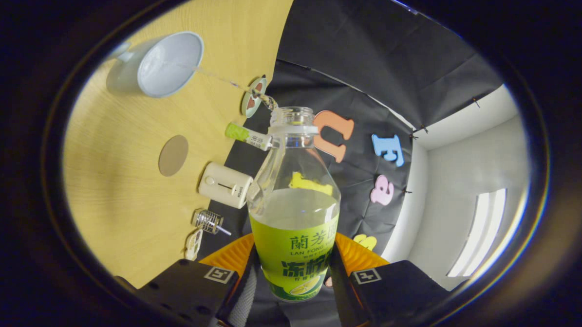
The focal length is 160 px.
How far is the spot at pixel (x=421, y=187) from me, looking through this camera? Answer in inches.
56.5 in from the camera.

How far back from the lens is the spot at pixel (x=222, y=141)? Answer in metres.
The camera is 0.667 m from the spot at pixel (x=222, y=141).

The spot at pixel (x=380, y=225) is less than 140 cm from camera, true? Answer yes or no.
yes

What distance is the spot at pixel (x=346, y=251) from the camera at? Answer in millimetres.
It's about 94 mm away.

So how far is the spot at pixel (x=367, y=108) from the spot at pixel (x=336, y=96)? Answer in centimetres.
Somewhere around 27.7 cm.

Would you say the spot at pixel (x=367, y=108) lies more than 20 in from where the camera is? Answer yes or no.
yes

